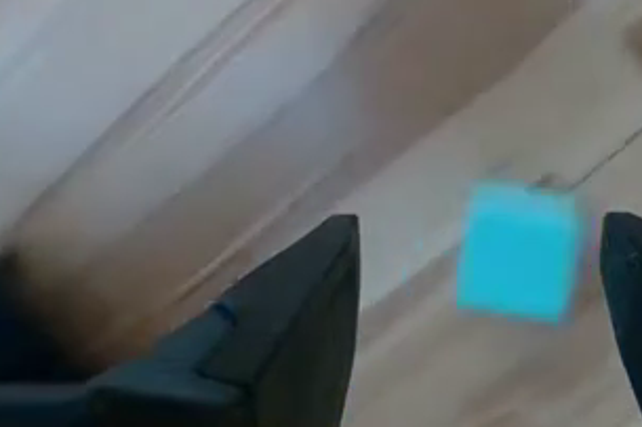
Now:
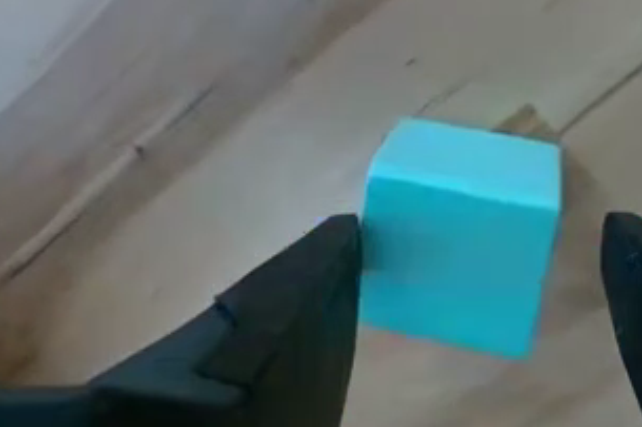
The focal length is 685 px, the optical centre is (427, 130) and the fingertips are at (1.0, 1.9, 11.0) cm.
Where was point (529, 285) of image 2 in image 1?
[565, 273]
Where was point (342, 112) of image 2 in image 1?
[434, 177]
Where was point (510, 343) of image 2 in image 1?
[555, 311]
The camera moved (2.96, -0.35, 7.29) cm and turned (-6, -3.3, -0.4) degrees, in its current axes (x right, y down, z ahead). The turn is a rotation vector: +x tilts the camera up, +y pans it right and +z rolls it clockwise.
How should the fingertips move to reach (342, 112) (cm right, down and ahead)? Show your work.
Match in image 1: (434, 177)
Lens distortion: small
With the camera's turn undone = (434, 177) rotated by (6, 3.3, 0.4) degrees = (473, 105)
Shift in x = 473 − 342 = 131 px
Pixels from centre = 473 − 427 = 46 px
Depth = (focal length × move right − pixels from centre × move ahead) / shift = (685 × 2.96 − 46 × 7.29) / 131 = (2027.6 − 335.34) / 131 = 1692.26 / 131 = 12.9 cm
Right of the camera = (x − centre x) × depth / focal length = (342 − 427) × 12.9 / 685 = -1.6 cm
Down from the camera = (y − centre y) × depth / focal length = (112 − 130) × 12.9 / 685 = -0.3 cm
Offset = (right, down, depth) − fingertips = (-1.6, -0.3, 12.9) − (1.0, 1.9, 11.0) = (-2.6, -2.2, 1.9) cm
Would closing now pinch that exact spot? no
